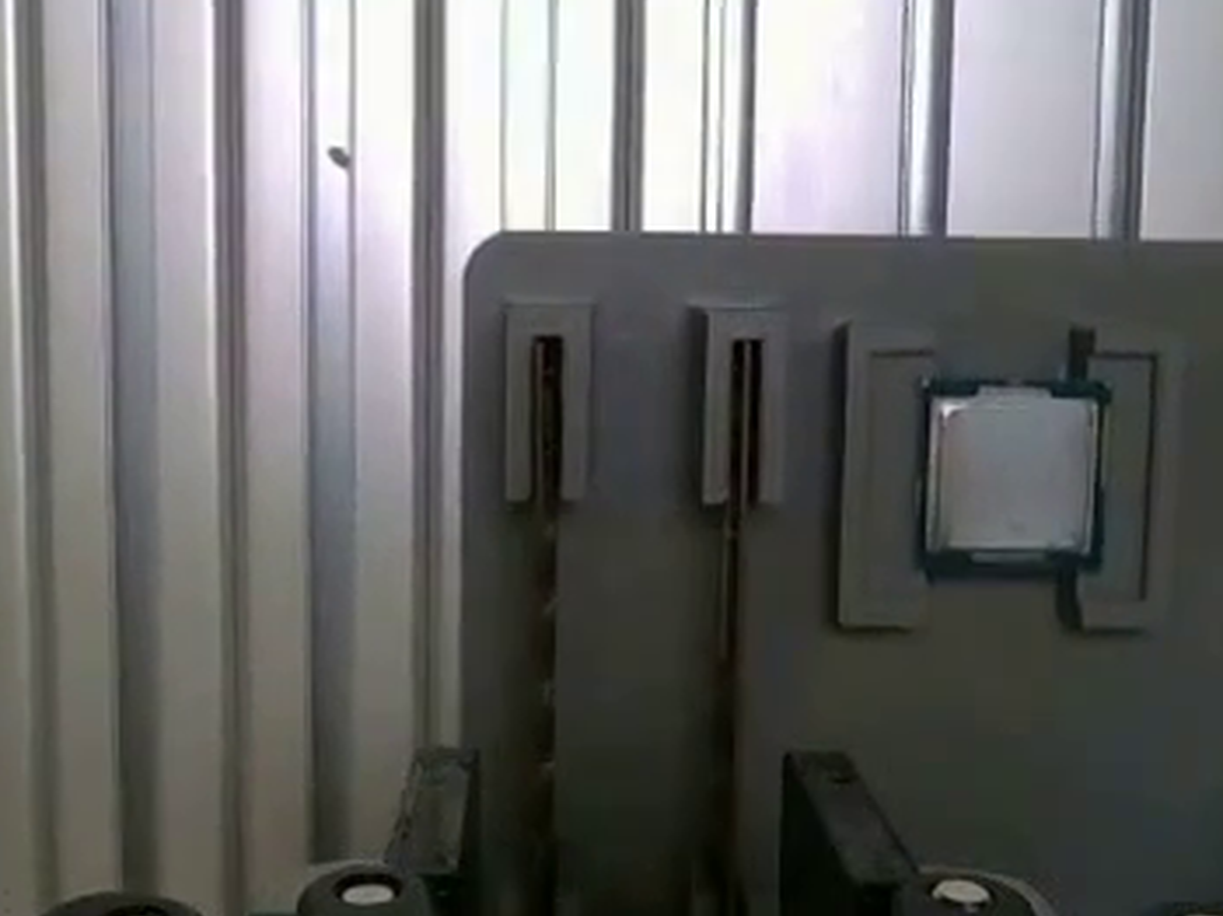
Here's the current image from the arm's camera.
Would the small square silver processor chip go between two walls 0.05 metres apart?
1. No
2. Yes
Answer:
2
Tell me how far into the scene the small square silver processor chip sits, measured from the camera.
1. 0.618 metres
2. 0.261 metres
3. 0.950 metres
4. 0.401 metres
Answer:
2
